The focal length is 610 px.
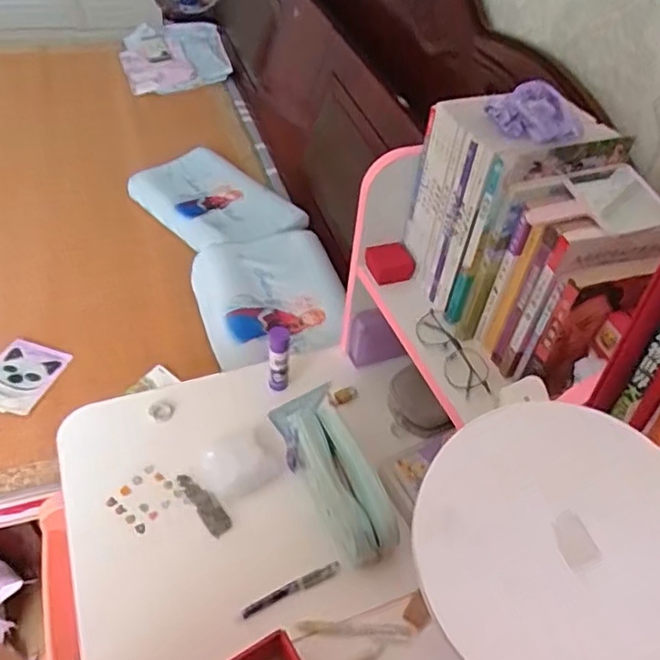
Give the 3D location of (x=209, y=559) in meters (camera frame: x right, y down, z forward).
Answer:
(-0.146, 0.278, 0.738)

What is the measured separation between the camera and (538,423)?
343 mm

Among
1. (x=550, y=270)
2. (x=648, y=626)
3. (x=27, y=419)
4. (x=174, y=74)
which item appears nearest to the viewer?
(x=648, y=626)

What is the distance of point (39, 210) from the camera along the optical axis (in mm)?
1514

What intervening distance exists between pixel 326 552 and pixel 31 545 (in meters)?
0.736

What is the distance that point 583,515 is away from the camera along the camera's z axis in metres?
0.325

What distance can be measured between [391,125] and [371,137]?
0.084 meters

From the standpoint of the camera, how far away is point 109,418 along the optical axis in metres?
0.861

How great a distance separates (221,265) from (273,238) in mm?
136

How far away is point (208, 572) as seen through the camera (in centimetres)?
72.6

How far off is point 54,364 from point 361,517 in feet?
2.358

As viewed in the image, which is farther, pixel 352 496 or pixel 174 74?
pixel 174 74

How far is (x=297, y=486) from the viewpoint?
2.594ft

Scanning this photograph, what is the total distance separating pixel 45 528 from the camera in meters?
0.856

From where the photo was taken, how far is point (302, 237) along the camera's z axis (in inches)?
54.03

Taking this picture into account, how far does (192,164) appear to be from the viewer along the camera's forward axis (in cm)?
158.8

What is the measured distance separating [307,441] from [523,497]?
1.707ft

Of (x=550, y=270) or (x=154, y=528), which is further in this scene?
(x=154, y=528)

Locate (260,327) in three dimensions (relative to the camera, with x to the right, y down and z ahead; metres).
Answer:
(-0.134, -0.004, 1.181)

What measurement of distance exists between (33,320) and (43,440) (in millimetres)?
538

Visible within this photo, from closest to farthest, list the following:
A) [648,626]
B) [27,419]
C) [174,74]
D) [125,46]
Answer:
1. [648,626]
2. [27,419]
3. [174,74]
4. [125,46]

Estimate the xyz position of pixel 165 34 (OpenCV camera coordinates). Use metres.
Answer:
(-0.580, -1.041, 2.150)

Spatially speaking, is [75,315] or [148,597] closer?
[148,597]
